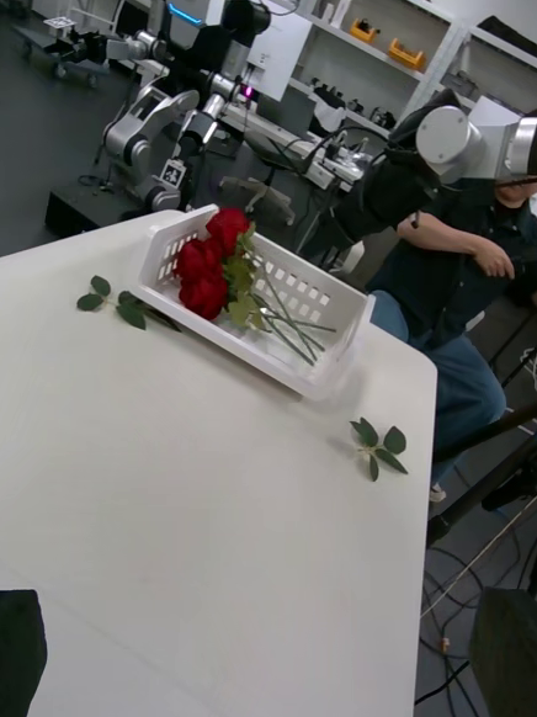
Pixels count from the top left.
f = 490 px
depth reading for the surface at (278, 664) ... 0.42m
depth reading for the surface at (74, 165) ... 3.08m
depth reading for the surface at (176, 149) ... 2.00m
